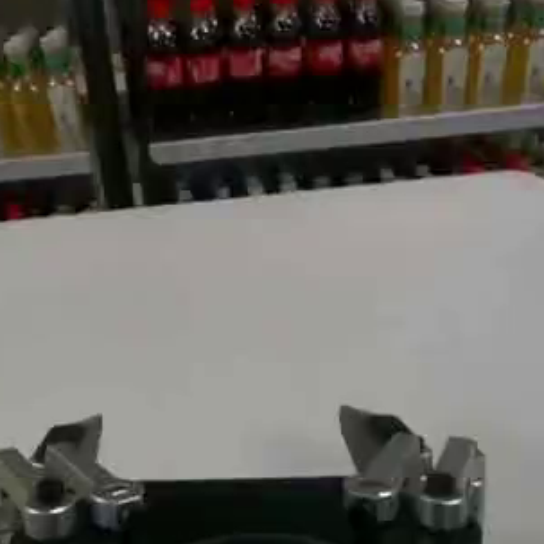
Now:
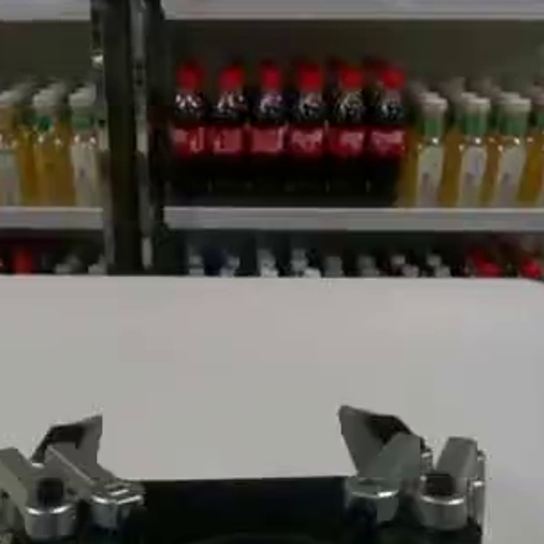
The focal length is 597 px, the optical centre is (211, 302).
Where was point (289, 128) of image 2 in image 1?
[267, 48]
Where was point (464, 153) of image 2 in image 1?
[444, 56]
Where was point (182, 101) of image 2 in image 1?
[155, 31]
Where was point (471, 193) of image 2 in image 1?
[454, 96]
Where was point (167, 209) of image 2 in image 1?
[153, 145]
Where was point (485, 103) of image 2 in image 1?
[463, 1]
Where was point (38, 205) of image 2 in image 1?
[23, 156]
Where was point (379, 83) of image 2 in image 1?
out of view
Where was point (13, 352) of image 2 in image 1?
[25, 290]
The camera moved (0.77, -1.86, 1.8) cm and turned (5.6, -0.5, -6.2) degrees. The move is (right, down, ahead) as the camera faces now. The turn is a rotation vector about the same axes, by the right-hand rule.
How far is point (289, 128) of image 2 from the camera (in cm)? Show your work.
Same point in image 1: (267, 48)
Lens distortion: small
With the camera's turn undone = (267, 48) rotated by (-5.6, 0.5, 6.2) degrees = (293, 121)
Shift in y = 121 - 128 = -7 px, too small to triangulate
Estimated depth: about 106.7 cm
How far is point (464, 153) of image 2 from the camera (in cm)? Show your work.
Same point in image 1: (444, 56)
Lens distortion: small
With the camera's turn undone = (444, 56) rotated by (-5.6, 0.5, 6.2) degrees = (464, 147)
Shift in y = 147 - 153 = -6 px, too small to triangulate
Estimated depth: about 105.1 cm
